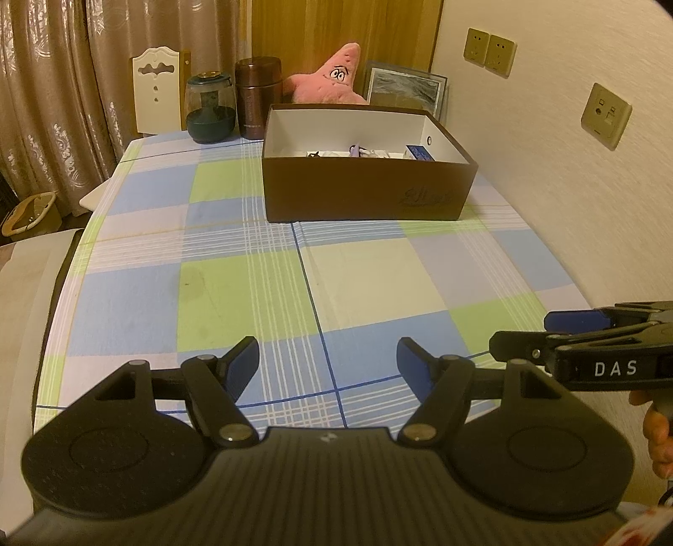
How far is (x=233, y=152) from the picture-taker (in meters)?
0.658

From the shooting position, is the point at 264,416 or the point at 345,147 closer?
the point at 264,416

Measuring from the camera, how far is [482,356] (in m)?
0.359

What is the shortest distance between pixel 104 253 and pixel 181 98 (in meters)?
0.881

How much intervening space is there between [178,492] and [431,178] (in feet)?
1.641

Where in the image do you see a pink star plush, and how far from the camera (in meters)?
(332,80), 0.657 meters

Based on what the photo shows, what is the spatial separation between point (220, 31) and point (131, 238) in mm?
1298

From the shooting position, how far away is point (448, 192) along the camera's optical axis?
492mm

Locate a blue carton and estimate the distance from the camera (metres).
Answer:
(419,152), 0.575 metres

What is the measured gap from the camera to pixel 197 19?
1054mm

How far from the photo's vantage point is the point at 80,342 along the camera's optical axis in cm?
31.9

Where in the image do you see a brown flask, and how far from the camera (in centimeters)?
(257, 99), 63.6 centimeters

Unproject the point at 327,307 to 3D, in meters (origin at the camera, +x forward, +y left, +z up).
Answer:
(0.401, 0.002, -0.052)

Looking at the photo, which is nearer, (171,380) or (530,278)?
(171,380)

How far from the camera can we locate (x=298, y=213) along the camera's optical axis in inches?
19.58

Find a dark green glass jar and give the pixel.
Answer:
(209, 107)

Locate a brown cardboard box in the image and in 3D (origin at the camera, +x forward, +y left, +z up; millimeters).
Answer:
[366,193], at (481, -58, 115)

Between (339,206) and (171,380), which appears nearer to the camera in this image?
(171,380)

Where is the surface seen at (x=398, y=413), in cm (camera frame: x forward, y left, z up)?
(31.0, -7.5, -15.8)

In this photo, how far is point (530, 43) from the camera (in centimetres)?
41.1

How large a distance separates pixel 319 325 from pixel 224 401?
1.027 feet

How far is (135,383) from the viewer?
0.073m
